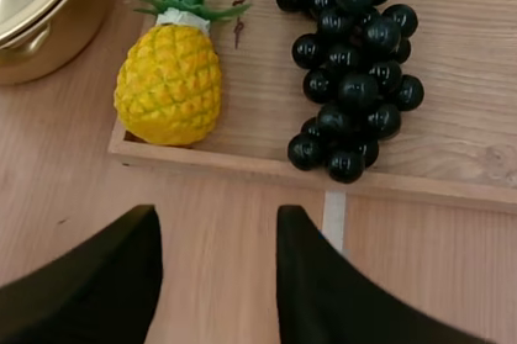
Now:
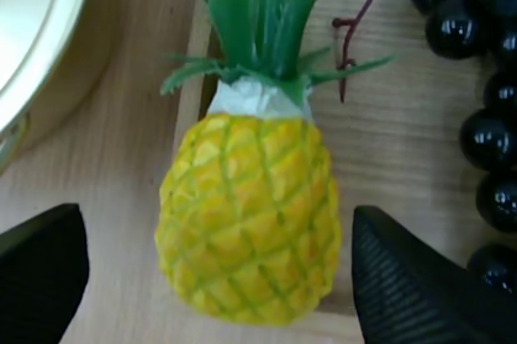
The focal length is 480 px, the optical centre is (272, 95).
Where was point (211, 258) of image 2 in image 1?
[141, 83]
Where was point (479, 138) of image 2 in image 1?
[300, 48]
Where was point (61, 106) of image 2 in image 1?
[67, 46]
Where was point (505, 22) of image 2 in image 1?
out of view
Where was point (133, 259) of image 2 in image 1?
[101, 144]
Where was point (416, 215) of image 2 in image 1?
[276, 110]
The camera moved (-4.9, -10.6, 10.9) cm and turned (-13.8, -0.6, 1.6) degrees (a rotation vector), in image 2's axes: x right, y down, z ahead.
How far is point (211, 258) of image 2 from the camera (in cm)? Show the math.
Match in image 1: (141, 83)
Lens distortion: small
Without the rotation = (141, 83) rotated by (13.8, 0.6, -1.6) degrees = (140, -32)
Parallax in y = -32 - 258 = -290 px
Pixels from centre = -32 - 95 = -127 px
Depth = (focal length * move down - pixels from centre * move ahead) / parallax = (480 * (-10.6) - (-127) * 10.9) / (-290) = (-5088 - (-1384.3)) / (-290) = -3703.7 / (-290) = 12.8 cm
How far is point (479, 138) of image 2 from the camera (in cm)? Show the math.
Match in image 1: (300, 48)
Lens distortion: small
Without the rotation = (300, 48) rotated by (13.8, 0.6, -1.6) degrees = (304, -75)
Parallax in y = -75 - 138 = -213 px
Pixels from centre = -75 - 95 = -170 px
Depth = (focal length * move down - pixels from centre * move ahead) / parallax = (480 * (-10.6) - (-170) * 10.9) / (-213) = (-5088 - (-1853)) / (-213) = -3235 / (-213) = 15.2 cm
